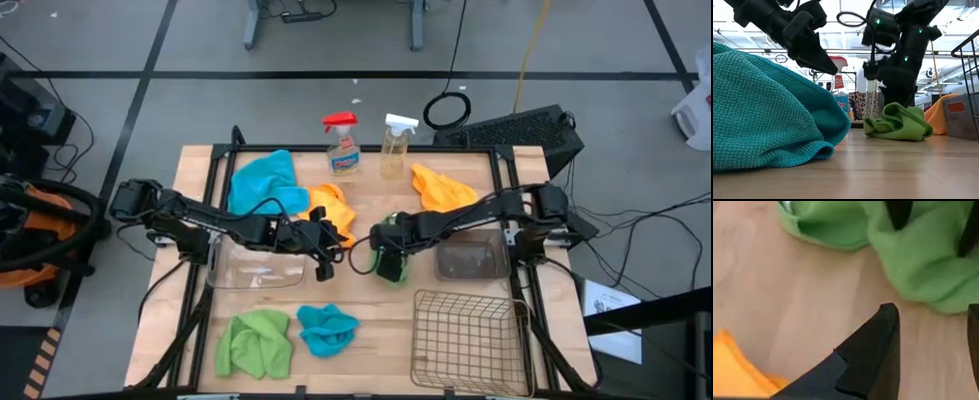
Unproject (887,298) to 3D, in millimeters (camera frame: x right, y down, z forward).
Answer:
(30, -1, 256)

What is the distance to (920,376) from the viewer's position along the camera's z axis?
0.23m

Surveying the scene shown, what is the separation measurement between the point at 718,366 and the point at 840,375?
0.520 feet

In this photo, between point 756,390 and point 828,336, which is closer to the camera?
point 756,390

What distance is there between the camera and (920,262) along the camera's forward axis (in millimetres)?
228

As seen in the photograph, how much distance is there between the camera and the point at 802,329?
258 mm

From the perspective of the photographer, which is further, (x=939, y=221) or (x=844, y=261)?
(x=844, y=261)

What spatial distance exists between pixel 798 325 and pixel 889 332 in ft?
0.59

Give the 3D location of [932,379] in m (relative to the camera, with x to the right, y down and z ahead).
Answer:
(0.053, 0.048, 0.223)

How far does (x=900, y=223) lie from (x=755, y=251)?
0.12 meters

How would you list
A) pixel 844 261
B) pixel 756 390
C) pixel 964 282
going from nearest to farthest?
pixel 756 390 < pixel 964 282 < pixel 844 261

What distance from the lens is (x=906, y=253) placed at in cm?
23.1

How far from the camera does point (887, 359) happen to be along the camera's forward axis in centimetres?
7.8

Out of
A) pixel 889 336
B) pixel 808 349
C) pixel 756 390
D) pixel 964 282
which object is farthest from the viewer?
pixel 808 349

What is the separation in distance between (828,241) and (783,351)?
8.4 cm

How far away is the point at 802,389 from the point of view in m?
0.06

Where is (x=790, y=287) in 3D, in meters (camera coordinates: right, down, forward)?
(-0.039, -0.010, 0.276)

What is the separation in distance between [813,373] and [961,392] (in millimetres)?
169

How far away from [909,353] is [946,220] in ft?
0.29

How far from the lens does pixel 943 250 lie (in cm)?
22.8

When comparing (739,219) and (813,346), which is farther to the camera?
(739,219)

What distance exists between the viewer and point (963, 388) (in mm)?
217

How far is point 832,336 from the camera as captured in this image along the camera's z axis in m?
0.25
